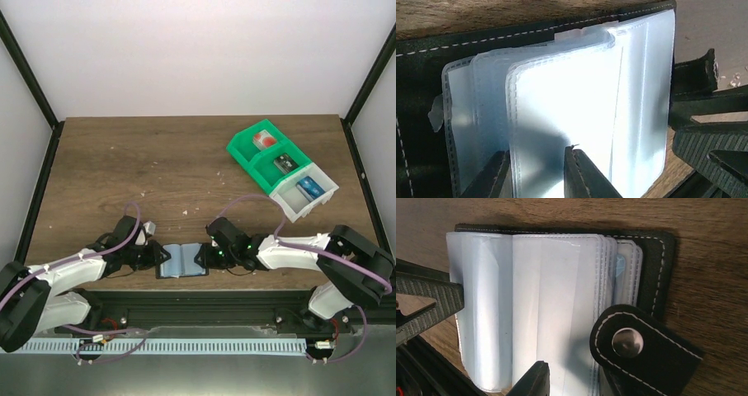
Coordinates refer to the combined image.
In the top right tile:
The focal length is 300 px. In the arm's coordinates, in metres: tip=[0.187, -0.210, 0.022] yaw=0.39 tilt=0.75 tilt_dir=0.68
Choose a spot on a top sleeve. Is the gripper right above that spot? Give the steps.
Top sleeve: pixel (565, 95)
Spot straight below the gripper: (540, 167)
Gap right in the picture: about 0.007 m
Gap up in the picture: about 0.024 m
Picture right, in the arm's axes = (cos(yaw), sin(yaw)) = (cos(0.39), sin(0.39)) = (0.925, 0.380)
Picture up, in the arm's axes = (-sin(yaw), cos(yaw)) = (-0.380, 0.925)
Move = gap right * picture right + gap up * picture up = 0.007 * (0.925, 0.380) + 0.024 * (-0.380, 0.925) = (-0.003, 0.025) m
New position = tip + move = (0.187, -0.210) + (-0.003, 0.025) = (0.184, -0.185) m
Length of the move = sqrt((-0.003)^2 + 0.025^2) = 0.025 m
Lined up (within 0.02 m)? 0.025 >= 0.02, so no
